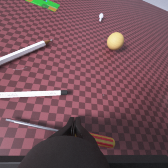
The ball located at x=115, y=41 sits 231 mm from the camera.
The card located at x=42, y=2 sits 290 mm from the camera.
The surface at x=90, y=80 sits 189 mm from the camera.
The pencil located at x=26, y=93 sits 133 mm from the camera.
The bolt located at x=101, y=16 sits 334 mm from the camera.
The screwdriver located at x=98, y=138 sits 124 mm from the camera.
